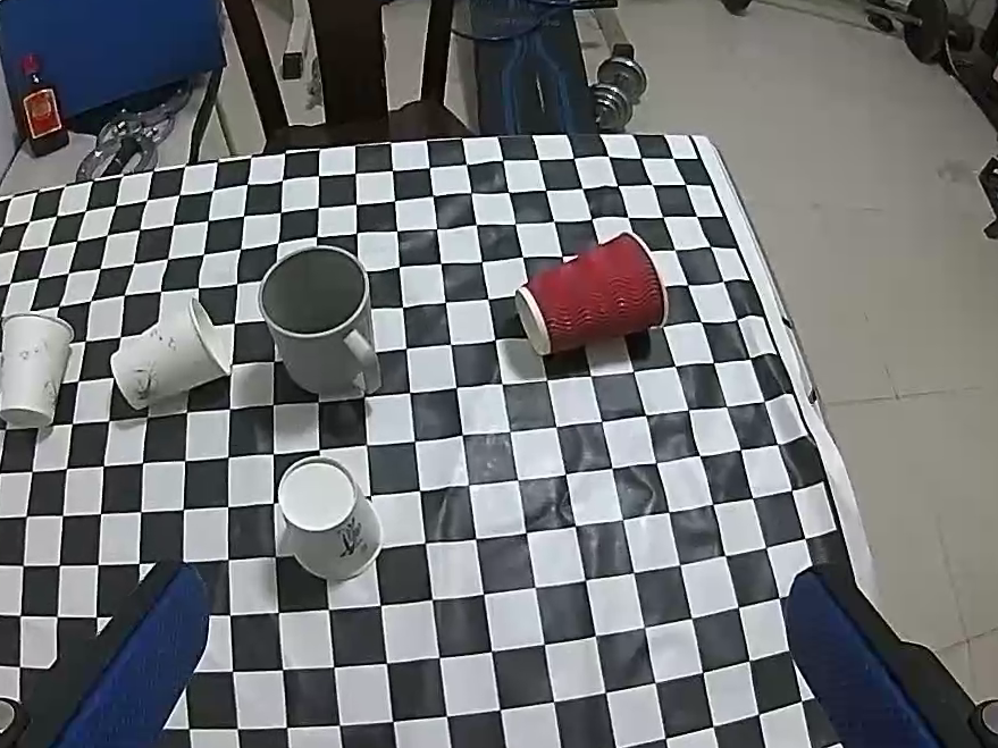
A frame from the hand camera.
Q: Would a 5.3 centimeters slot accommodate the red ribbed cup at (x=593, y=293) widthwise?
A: no
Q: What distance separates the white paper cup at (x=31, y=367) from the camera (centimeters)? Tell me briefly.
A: Roughly 49.8 centimeters.
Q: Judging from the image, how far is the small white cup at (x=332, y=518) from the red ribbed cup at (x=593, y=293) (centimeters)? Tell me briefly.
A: ~26.8 centimeters
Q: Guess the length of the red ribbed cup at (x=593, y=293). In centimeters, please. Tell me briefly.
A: Probably 11.8 centimeters.
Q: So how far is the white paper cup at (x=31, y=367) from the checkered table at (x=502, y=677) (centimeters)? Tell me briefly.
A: 45.5 centimeters or so.
